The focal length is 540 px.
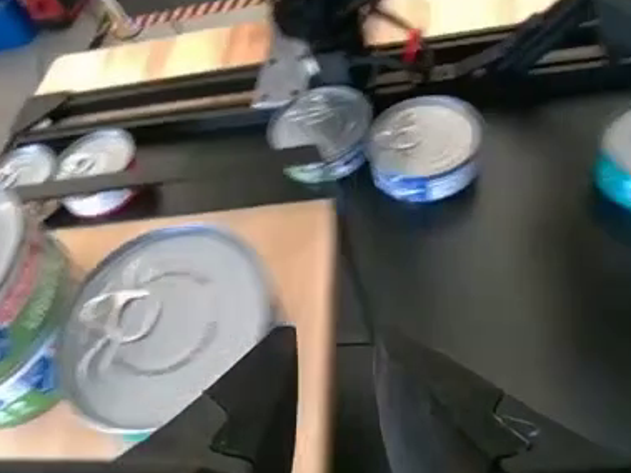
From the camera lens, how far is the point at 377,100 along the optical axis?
49.4 centimetres

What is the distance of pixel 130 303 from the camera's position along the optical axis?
212 millimetres

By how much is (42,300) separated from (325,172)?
28.0cm

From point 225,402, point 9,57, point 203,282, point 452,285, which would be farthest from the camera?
point 9,57

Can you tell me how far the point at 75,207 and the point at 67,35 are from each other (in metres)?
2.32

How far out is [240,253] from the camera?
0.702ft

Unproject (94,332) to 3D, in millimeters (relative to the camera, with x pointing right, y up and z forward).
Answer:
(-88, -38, 209)

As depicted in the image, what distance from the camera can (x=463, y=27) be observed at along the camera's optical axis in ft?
1.73

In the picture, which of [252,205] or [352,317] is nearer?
[352,317]

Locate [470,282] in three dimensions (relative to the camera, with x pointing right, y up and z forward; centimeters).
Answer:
(10.5, -3.1, 37.2)

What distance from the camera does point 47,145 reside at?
1.823 feet

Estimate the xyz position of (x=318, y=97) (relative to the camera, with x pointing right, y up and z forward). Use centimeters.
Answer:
(0.2, 12.3, 48.3)

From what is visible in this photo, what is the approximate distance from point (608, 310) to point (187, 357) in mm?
271

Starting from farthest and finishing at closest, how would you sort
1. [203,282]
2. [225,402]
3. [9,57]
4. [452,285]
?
1. [9,57]
2. [452,285]
3. [203,282]
4. [225,402]

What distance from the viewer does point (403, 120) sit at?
0.44 meters

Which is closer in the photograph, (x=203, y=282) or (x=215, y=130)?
(x=203, y=282)

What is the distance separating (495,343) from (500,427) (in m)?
0.30

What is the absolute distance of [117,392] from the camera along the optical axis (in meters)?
0.20

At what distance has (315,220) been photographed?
0.801ft

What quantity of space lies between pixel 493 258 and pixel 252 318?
0.23 metres

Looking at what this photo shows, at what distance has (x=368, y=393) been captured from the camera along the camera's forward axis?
34.2 cm

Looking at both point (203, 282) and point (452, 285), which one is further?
point (452, 285)

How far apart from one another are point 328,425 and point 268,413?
13.6cm
